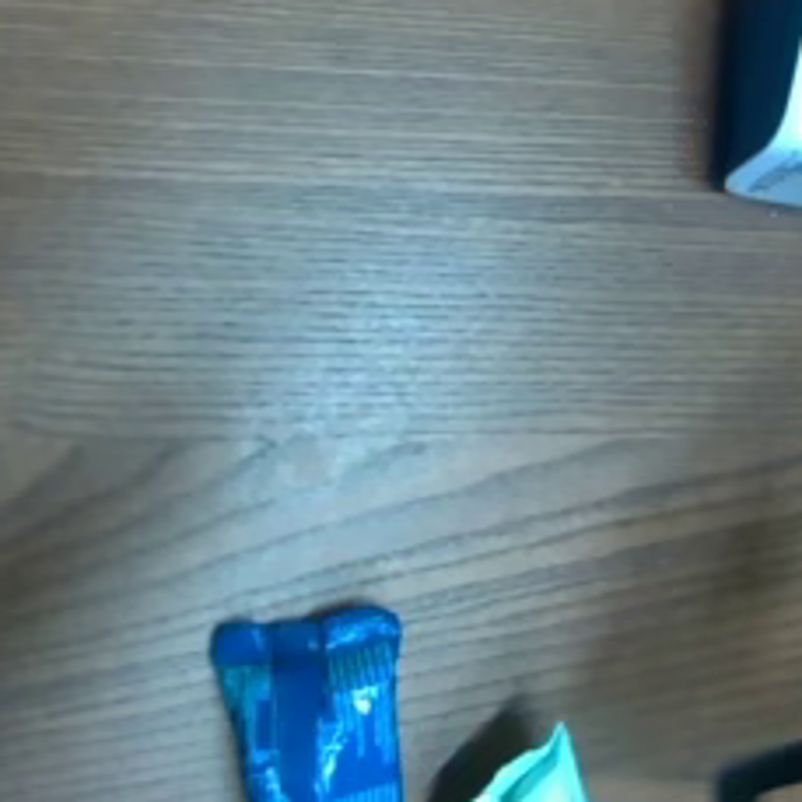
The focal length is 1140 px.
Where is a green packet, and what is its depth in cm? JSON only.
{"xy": [544, 793], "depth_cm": 36.6}
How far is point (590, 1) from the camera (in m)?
0.457
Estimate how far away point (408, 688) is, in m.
0.396
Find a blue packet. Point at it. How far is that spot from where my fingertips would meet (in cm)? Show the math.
Where the fingertips would meet: at (444, 637), depth ~ 9.5 cm
Blue packet: at (302, 670), depth ~ 36.7 cm
Ahead = object depth - fingertip depth = 36.7 - 9.5 = 27.2 cm
Right of the fingertips ~ -4.9 cm
Down from the fingertips ~ 10.7 cm
Distance = sqrt(ahead**2 + right**2 + down**2) = sqrt(27.2**2 + (-4.9)**2 + 10.7**2) = 29.6 cm
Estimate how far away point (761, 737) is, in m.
0.428
